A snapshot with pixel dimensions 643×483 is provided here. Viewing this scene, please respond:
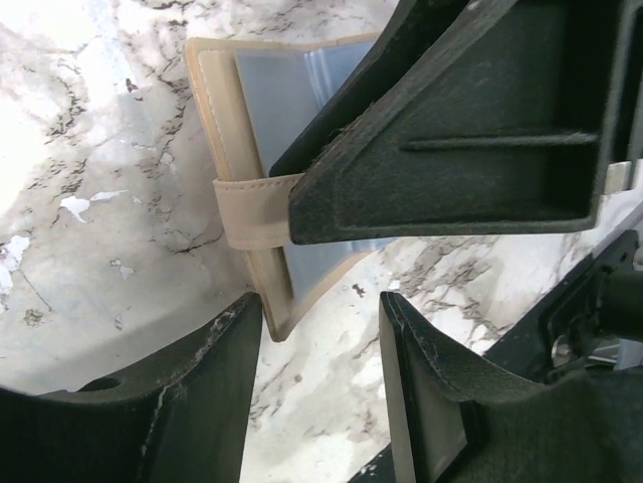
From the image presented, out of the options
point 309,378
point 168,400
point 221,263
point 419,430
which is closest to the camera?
point 168,400

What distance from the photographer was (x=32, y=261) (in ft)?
0.470

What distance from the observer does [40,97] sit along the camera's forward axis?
0.468ft

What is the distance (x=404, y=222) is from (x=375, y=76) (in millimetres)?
50

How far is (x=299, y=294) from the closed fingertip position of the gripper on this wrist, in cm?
1.2

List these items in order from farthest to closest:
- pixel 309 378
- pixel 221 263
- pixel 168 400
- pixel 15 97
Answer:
1. pixel 309 378
2. pixel 221 263
3. pixel 15 97
4. pixel 168 400

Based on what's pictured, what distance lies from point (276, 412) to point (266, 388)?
13mm

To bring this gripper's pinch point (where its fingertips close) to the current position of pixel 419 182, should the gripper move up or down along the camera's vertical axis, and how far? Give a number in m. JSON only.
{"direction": "up", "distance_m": 0.036}

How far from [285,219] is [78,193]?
0.239ft

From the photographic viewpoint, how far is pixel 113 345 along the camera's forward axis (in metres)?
0.158

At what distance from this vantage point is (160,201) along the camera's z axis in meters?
0.166

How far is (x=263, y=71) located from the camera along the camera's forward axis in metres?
0.156

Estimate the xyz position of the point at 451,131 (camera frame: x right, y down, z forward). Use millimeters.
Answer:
(33, -28, 110)

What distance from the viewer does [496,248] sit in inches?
11.66

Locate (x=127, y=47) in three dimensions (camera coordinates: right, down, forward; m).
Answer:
(-0.068, -0.068, 0.157)

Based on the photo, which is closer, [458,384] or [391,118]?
[458,384]

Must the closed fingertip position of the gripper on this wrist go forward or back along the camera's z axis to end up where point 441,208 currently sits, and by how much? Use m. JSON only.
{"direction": "back", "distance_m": 0.033}

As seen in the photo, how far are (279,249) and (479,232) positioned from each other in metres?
0.065

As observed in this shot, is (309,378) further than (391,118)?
Yes

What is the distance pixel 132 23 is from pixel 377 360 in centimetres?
18.9

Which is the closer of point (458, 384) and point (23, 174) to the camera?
point (458, 384)

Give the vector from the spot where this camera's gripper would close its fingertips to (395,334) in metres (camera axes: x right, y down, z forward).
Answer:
(0.020, 0.005, -0.032)

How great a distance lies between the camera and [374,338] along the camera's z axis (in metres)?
0.232

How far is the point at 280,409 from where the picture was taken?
201 mm

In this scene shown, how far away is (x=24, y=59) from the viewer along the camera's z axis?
0.460 feet

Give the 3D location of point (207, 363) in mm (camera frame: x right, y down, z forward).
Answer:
(-23, 25, 90)

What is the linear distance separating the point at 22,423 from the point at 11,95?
132 millimetres
